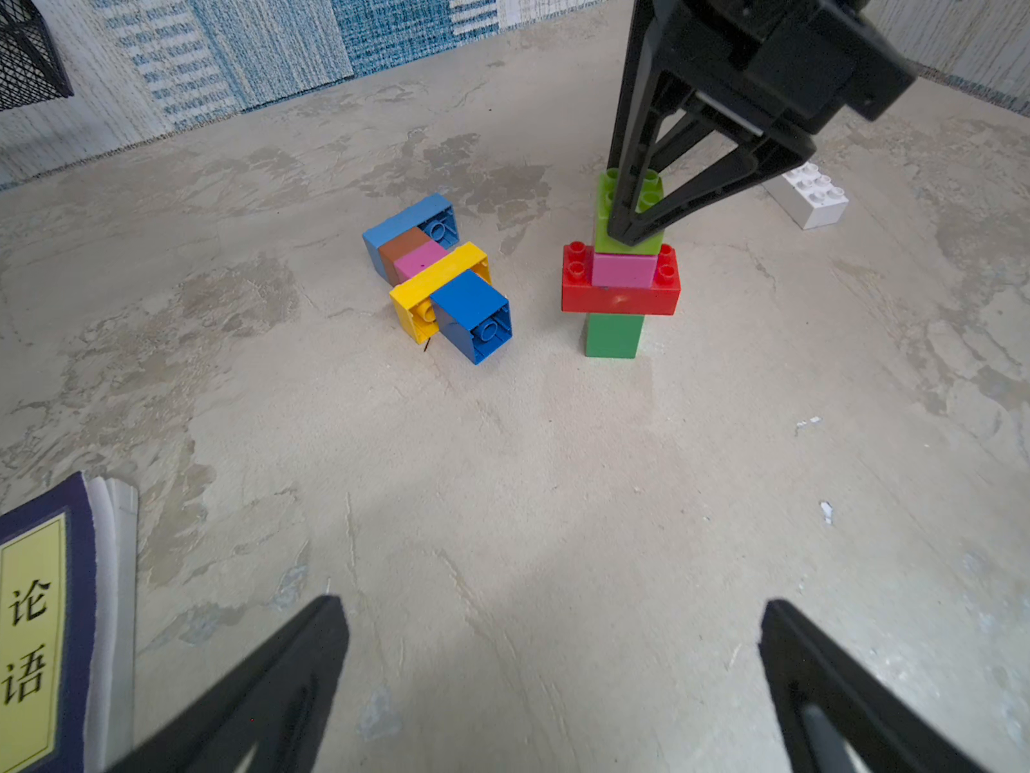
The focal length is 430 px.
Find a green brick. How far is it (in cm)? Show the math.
Location: (614, 331)
Edge pixels: (587, 335), (639, 336)
Apparent span = √((639 - 587)² + (336 - 335)²) = 52 px
Actual span ≈ 3.1 cm
Depth = focal length · actual span / apparent span = 430 · 3.1 / 52 = 25.6 cm
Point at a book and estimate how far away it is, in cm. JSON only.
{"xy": [47, 562], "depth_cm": 18.8}
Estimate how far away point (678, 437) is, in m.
0.239
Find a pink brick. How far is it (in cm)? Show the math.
Location: (614, 269)
Edge pixels: (592, 269), (655, 272)
Apparent span = √((655 - 592)² + (272 - 269)²) = 63 px
Actual span ≈ 3.2 cm
Depth = focal length · actual span / apparent span = 430 · 3.2 / 63 = 21.8 cm
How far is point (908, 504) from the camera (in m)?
0.220
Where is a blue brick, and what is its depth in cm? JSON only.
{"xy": [472, 310], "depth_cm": 25.0}
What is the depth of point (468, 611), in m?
0.193
